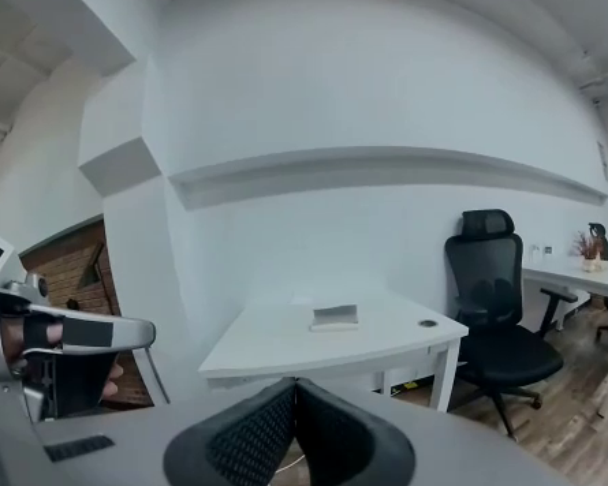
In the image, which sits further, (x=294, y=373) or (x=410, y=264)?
(x=410, y=264)

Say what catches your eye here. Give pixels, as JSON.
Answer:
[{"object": "black office chair", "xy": [496, 309]}]

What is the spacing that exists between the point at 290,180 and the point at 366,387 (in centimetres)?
126.3

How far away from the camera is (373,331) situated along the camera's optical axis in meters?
0.586

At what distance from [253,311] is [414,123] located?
1.236m

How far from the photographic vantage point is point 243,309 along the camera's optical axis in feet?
3.319

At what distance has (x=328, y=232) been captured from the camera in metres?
1.054

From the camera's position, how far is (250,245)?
103.7 centimetres

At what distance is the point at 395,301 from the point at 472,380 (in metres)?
0.745

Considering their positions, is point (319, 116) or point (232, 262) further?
point (232, 262)

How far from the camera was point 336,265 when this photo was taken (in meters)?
1.054

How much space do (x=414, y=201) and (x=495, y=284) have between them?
0.667 meters

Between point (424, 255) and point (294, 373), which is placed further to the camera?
point (424, 255)

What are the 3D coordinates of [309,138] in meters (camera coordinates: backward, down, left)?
(-0.896, -0.470, -0.024)

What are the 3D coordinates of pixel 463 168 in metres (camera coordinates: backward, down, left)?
(-1.095, -0.495, -0.987)

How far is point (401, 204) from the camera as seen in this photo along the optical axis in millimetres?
1072

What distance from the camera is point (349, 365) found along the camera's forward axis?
46.0 centimetres

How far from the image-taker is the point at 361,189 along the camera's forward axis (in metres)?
1.064
